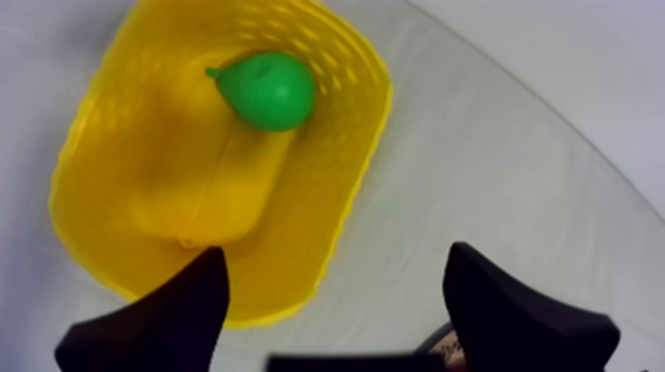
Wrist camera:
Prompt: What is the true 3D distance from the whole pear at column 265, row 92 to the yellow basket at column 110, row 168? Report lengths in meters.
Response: Roughly 0.130 meters.

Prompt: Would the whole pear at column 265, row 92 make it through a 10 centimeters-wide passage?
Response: Yes.

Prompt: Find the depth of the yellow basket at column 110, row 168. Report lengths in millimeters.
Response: Roughly 250 millimeters.

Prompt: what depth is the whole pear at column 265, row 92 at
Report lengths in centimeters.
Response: Roughly 26.7 centimeters.

